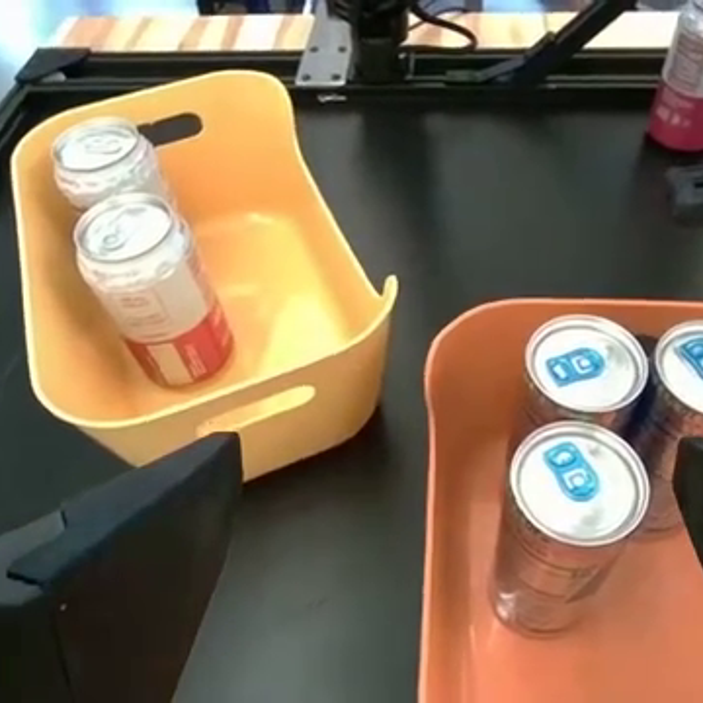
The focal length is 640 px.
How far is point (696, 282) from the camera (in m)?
0.48
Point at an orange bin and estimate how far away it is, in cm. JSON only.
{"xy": [211, 163], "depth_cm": 48.8}
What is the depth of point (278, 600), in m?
0.35
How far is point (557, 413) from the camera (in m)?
0.26
